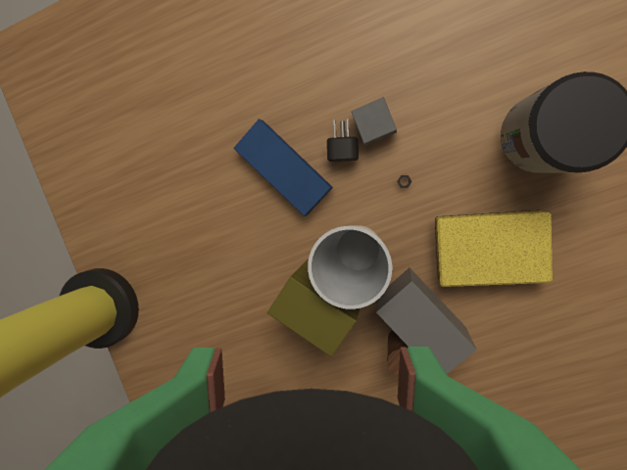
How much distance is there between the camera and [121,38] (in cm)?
52.2

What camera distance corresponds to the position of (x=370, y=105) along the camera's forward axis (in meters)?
0.457

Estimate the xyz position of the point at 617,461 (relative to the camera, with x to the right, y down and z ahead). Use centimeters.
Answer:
(30.9, 23.0, 49.4)

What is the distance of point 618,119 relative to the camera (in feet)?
1.168

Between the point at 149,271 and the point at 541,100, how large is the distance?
426mm

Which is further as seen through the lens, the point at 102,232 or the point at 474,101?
the point at 102,232

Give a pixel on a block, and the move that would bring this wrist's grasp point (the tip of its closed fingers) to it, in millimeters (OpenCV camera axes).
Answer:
(424, 320), offset (101, 29, 271)

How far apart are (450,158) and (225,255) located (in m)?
0.257

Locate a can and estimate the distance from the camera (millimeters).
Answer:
(568, 125), 362 millimeters

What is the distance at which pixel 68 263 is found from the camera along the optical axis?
1442mm

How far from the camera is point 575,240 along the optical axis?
474 millimetres

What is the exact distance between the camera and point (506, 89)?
1.534ft

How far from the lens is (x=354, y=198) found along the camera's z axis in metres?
0.504

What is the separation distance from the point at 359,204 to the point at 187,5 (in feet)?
0.896

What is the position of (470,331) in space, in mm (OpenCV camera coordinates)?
(162, 99, 501)

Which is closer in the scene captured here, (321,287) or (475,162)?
(321,287)

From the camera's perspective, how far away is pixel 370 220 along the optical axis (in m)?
0.504

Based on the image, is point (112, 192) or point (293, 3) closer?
point (293, 3)

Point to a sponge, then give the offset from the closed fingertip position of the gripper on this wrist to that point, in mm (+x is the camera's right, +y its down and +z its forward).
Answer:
(494,249), offset (171, -35, 288)

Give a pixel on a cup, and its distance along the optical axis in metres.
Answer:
(350, 266), 0.509 metres

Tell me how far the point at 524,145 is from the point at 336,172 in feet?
0.601

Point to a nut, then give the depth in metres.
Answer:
(401, 177), 0.487 metres

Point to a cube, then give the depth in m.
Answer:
[374, 121], 0.459 m
